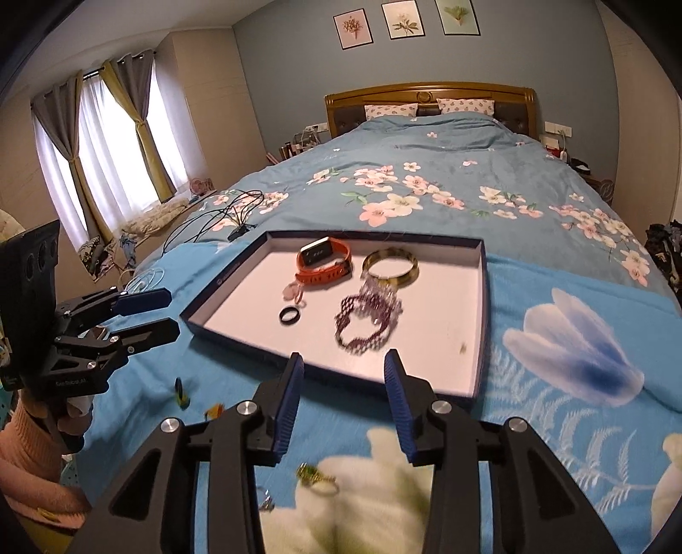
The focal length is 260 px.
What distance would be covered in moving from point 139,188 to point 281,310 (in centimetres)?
261.4

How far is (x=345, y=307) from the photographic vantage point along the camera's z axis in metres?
0.255

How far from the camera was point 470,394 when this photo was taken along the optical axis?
0.159 metres

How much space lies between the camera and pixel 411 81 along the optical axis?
1.552 meters

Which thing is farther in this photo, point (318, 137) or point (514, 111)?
point (318, 137)

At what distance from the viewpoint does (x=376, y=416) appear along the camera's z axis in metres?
0.170

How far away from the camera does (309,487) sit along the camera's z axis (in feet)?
0.448

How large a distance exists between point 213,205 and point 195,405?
1062 mm

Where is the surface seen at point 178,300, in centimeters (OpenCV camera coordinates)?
(-24.5, 0.8, 33.8)

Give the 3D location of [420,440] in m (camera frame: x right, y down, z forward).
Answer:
(0.023, 0.043, 0.066)

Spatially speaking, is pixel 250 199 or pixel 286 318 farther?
pixel 250 199

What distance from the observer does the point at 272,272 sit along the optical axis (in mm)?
339

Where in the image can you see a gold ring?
(317, 474)

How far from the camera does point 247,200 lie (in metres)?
1.015

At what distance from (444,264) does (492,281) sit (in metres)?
0.059

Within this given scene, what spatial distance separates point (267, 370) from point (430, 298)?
167 mm

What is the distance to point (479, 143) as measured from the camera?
46.28 inches

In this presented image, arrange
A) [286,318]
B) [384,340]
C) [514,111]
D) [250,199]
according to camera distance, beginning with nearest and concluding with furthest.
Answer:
[384,340] < [286,318] < [250,199] < [514,111]
